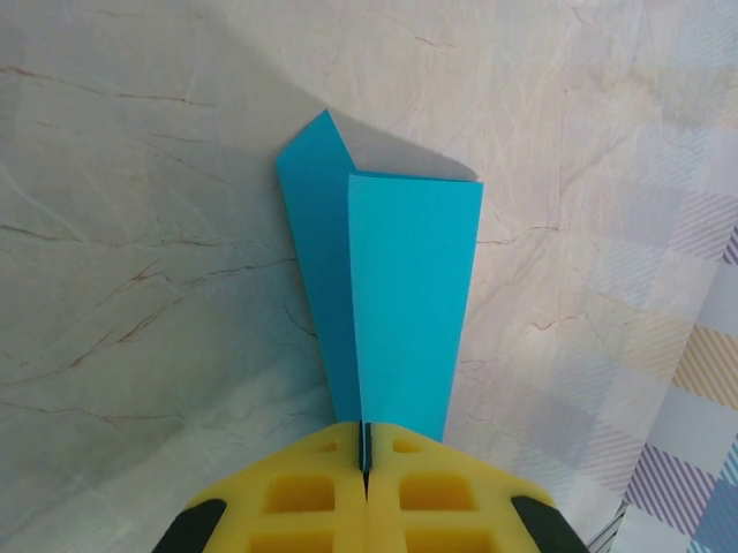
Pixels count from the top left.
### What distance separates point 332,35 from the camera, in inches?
3.8 in.

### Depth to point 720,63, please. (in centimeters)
29.3 cm.

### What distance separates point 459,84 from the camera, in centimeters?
12.7 cm.

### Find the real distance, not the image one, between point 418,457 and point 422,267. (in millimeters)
70 mm.

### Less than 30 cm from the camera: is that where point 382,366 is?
Yes.

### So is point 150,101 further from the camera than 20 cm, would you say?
No.

